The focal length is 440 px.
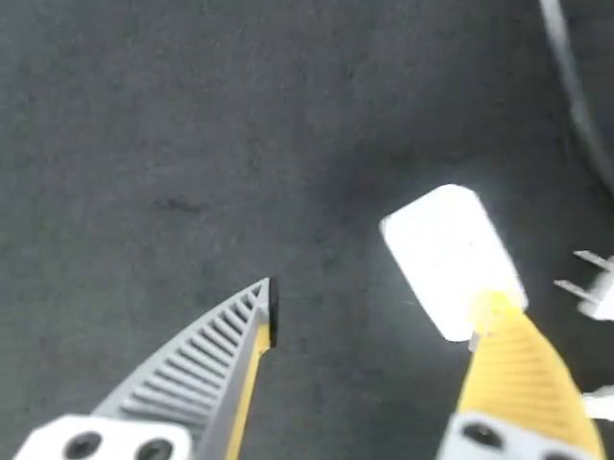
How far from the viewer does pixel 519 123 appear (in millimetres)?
152

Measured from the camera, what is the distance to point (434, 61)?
0.15 m

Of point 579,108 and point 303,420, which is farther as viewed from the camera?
point 303,420

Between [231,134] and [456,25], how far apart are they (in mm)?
85

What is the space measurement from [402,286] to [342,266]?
0.94 inches

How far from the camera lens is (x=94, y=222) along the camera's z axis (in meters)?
0.17

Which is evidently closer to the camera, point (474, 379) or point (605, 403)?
point (474, 379)

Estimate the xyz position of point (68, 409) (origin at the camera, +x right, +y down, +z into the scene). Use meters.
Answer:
(-0.096, 0.078, 0.184)

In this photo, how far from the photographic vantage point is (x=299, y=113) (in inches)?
6.09

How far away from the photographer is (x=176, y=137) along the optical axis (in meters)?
0.16

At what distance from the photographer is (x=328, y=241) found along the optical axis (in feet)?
0.54

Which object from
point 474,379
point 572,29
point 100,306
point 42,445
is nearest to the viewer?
point 42,445

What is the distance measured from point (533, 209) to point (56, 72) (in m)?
0.18

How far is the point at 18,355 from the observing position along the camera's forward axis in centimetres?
18.0

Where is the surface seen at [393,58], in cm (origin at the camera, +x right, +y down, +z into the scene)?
(3.3, -5.7, 15.0)

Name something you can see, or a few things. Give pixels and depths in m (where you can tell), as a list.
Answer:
- loose two-prong plug (595, 284): 0.163 m
- white outlet block (449, 260)

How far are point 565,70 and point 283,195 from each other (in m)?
0.10

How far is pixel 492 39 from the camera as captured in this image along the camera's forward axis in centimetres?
14.7
